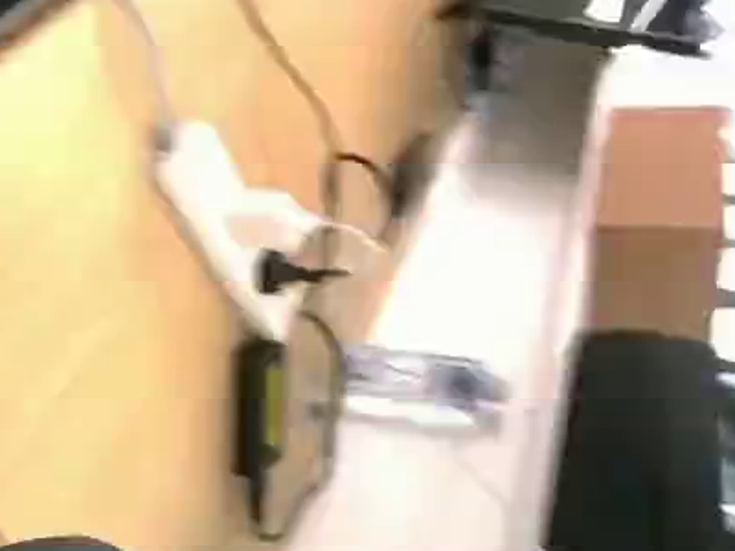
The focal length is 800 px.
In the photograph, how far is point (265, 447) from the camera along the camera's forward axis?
65.9 centimetres

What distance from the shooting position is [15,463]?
396 mm

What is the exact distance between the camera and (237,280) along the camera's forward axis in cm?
56.7

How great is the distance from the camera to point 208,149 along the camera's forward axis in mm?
518

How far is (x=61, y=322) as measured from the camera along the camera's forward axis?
411 mm

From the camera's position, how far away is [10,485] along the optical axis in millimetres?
394

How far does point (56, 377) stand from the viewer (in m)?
0.414

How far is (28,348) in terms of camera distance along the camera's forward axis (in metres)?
0.389

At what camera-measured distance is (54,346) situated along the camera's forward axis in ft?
1.339
